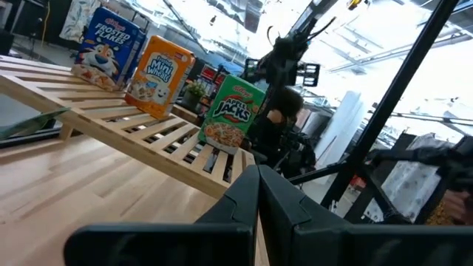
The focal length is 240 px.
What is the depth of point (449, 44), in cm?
287.1
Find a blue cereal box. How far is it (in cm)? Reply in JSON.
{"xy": [114, 38], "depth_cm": 40.4}
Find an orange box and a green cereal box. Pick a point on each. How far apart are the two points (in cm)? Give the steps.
Orange box: pixel (166, 62), depth ≈ 39.7 cm
Green cereal box: pixel (232, 113), depth ≈ 40.7 cm
Gap in the image plane ≈ 13.8 cm
Depth gap = 40.7 − 39.7 = 1.0 cm
Straight-line distance = √(gap in the image plane² + depth gap²) = √(13.8² + 1.0²) = 13.8 cm
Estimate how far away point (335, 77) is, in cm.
486.7
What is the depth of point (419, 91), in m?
3.81
